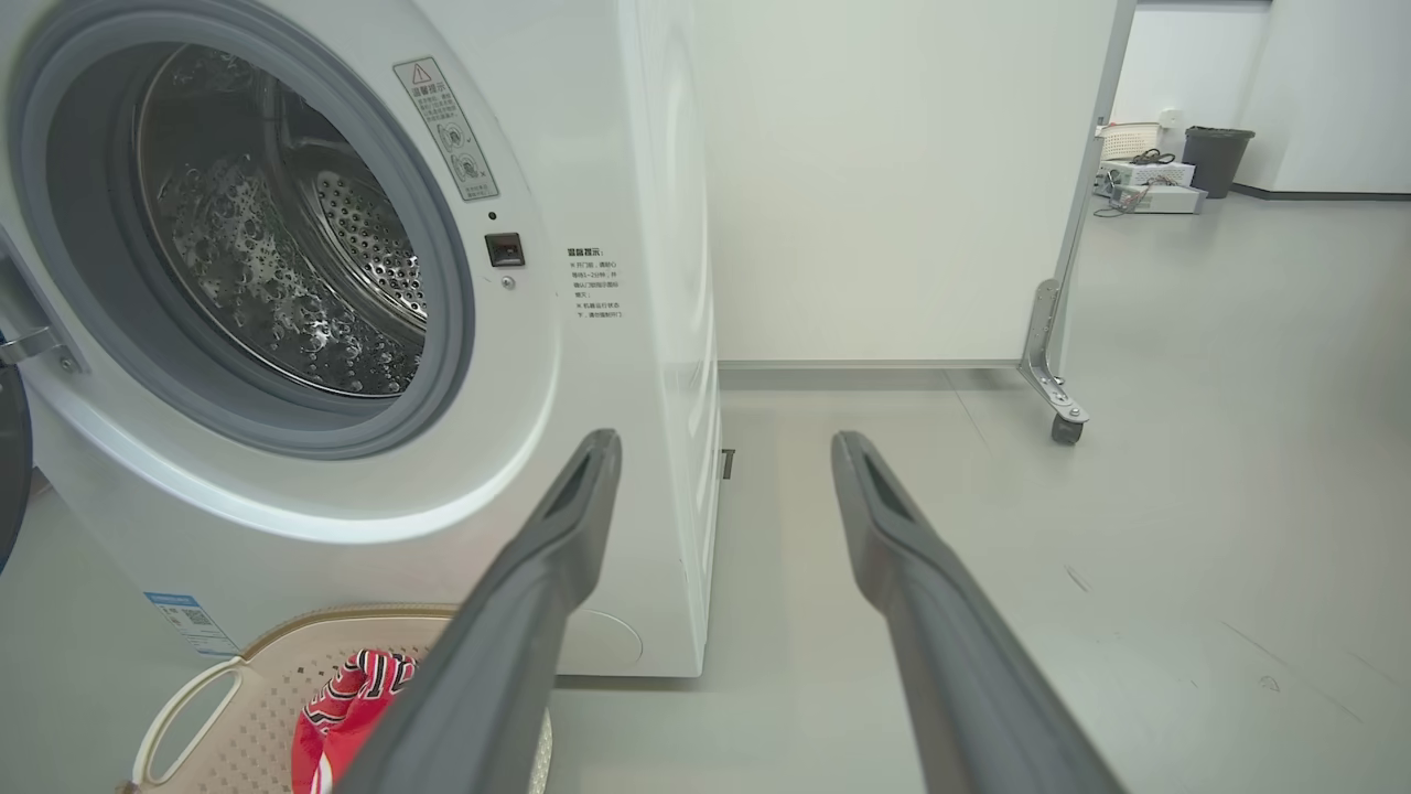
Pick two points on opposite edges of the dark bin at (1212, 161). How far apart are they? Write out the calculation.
Real size ≈ 23.5 cm
Edge pixels: (1182, 157), (1238, 165)
Size in the image = √((1238 − 1182)² + (165 − 157)²) = 57 px
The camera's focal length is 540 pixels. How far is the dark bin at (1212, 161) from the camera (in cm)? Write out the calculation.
Distance = focal length × real size / size in the image = 540 × 23.5 / 57 = 222.6 cm
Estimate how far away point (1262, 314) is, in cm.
118.7
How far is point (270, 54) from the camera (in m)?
0.270
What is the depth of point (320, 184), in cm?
55.2
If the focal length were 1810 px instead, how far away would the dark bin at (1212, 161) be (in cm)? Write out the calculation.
Distance = focal length × real size / size in the image = 1810 × 23.5 / 57 = 746.2 cm
